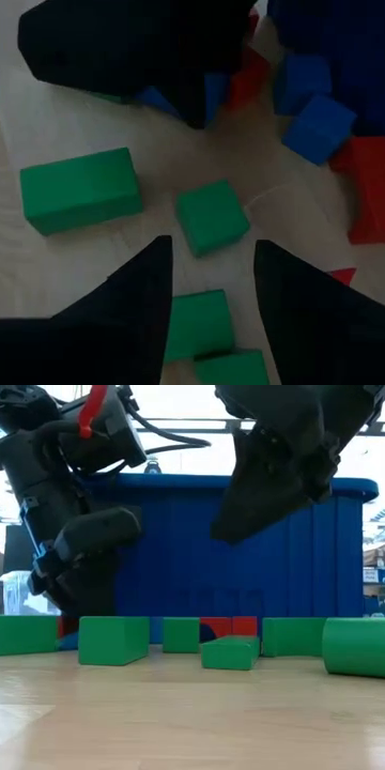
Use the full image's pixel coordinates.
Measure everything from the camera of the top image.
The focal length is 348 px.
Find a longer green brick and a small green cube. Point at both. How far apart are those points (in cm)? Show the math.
Longer green brick: at (81, 189), depth ≈ 18.6 cm
Small green cube: at (210, 217), depth ≈ 19.0 cm
Offset in the image plane ≈ 7.1 cm
Depth offset = 19.0 − 18.6 = 0.4 cm
Straight-line distance = √(offset in the image plane² + depth offset²) = √(7.1² + 0.4²) = 7.1 cm
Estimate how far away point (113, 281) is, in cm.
7.5
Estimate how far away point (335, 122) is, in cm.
21.9
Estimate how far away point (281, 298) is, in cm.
8.3
